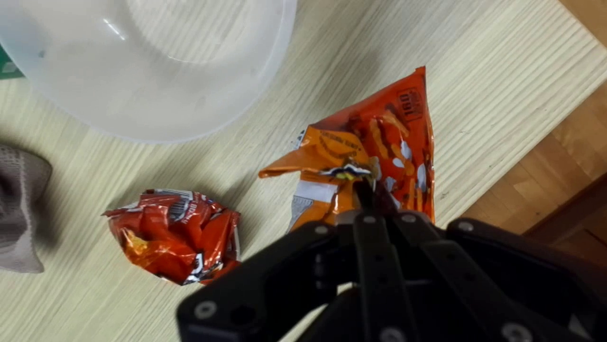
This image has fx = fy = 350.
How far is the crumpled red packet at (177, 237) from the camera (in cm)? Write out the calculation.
Physical span ≈ 10.9 cm
Endpoints: (114, 236), (238, 238)
Span in pixels = √((238 - 114)² + (238 - 236)²) = 124 px
Distance = focal length · physical span / span in pixels = 350 · 10.9 / 124 = 30.8 cm
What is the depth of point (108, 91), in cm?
27.1
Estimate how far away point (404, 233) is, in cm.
11.7
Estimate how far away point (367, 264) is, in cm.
9.2
